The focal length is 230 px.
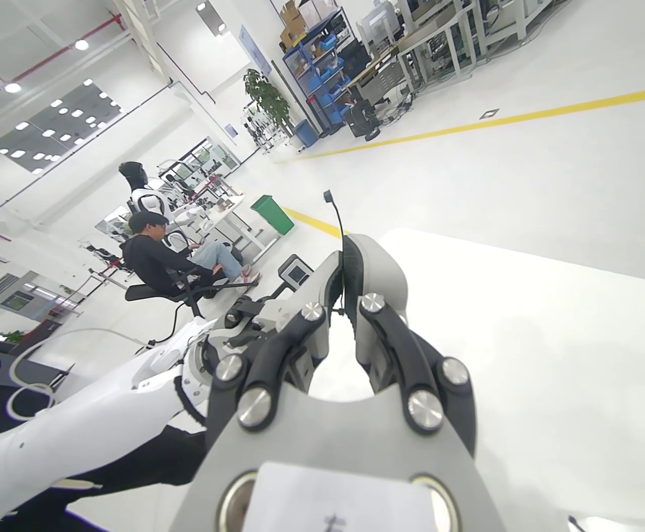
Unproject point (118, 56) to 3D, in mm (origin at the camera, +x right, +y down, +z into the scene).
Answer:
(-4590, -3951, 4580)

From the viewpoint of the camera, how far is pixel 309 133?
5.167 m

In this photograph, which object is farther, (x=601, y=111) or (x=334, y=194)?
(x=334, y=194)

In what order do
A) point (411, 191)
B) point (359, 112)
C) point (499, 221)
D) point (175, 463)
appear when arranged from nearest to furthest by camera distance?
point (175, 463) → point (499, 221) → point (411, 191) → point (359, 112)

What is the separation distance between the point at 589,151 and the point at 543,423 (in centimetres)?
165.4

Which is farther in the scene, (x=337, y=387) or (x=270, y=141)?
(x=270, y=141)

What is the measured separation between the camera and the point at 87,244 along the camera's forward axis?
470.6 cm

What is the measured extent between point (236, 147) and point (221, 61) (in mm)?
1800

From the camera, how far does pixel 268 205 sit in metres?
2.553

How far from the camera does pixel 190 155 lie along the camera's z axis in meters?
5.318

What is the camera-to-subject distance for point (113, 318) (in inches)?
158.89

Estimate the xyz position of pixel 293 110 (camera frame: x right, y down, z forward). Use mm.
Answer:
(-1078, -3085, 4973)

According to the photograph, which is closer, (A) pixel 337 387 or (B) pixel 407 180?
(A) pixel 337 387

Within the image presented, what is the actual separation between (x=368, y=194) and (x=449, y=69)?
2614mm

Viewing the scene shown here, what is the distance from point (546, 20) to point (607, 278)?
13.476ft

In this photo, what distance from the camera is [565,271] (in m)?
0.328

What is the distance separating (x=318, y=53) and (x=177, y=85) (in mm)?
3387

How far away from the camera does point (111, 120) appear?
15.471 ft

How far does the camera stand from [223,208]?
2.564 metres

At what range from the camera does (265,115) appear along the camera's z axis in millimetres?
5398

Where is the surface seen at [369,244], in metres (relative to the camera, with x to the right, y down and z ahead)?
(0.013, -0.002, 0.108)

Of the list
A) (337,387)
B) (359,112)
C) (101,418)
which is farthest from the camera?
(359,112)

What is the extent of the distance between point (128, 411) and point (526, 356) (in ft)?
1.549
